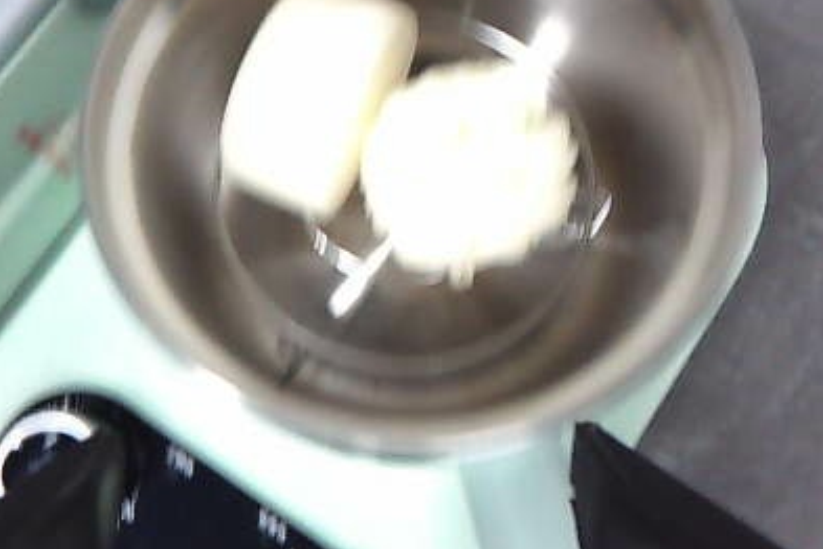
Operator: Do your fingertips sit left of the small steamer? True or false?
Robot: true
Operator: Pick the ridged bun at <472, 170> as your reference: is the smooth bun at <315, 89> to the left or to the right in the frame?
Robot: left
